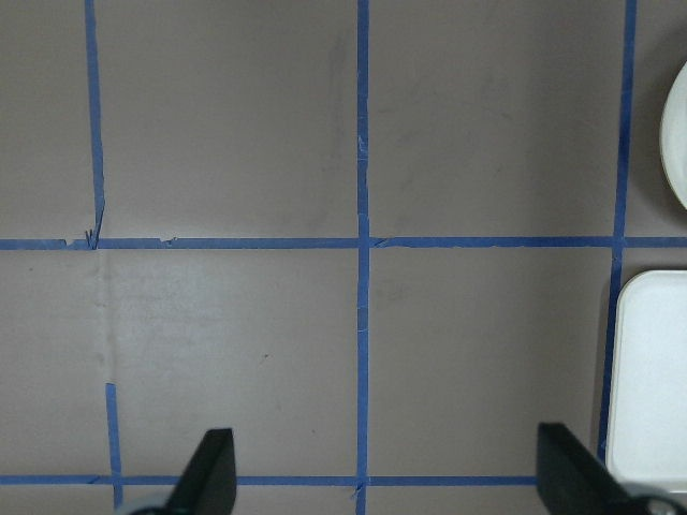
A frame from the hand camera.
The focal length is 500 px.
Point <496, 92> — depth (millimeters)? Somewhere near 447 mm.
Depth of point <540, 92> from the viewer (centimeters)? 44.7 cm or so.
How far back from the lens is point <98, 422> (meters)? About 0.492 m.
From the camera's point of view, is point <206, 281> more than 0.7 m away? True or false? False
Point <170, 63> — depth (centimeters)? Around 44.5 cm.
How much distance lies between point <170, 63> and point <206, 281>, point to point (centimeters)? About 19.9 cm.
